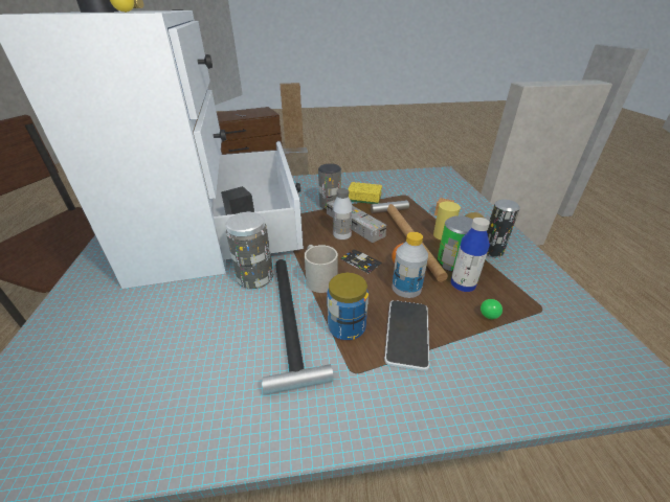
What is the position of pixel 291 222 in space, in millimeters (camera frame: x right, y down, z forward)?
(-99, -65, 773)

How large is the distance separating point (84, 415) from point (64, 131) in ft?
1.459

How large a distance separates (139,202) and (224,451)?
45.8 centimetres

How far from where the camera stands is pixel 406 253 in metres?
0.659

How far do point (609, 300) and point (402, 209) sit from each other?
1369 millimetres

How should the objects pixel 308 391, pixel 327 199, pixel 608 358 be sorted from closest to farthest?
pixel 308 391, pixel 608 358, pixel 327 199

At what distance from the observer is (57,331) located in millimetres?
643

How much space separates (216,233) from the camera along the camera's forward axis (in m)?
0.713

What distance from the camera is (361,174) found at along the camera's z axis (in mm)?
1237

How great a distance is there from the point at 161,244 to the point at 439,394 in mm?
595

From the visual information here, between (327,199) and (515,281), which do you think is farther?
(327,199)

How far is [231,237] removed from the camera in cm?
66.0

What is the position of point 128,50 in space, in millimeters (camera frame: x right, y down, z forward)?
(-308, -299, 507)

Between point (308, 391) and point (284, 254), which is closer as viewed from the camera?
point (308, 391)

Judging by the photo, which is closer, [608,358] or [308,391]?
[308,391]

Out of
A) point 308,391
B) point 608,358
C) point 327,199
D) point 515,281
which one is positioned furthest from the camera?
point 327,199

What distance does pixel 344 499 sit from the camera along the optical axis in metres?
0.997

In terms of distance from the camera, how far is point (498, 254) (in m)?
0.814

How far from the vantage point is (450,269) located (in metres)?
0.770

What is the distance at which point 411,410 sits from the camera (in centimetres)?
51.4

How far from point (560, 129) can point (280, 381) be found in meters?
1.782

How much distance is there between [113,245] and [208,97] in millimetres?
427

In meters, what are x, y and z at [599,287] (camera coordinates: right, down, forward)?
(1.355, 0.185, 1.743)
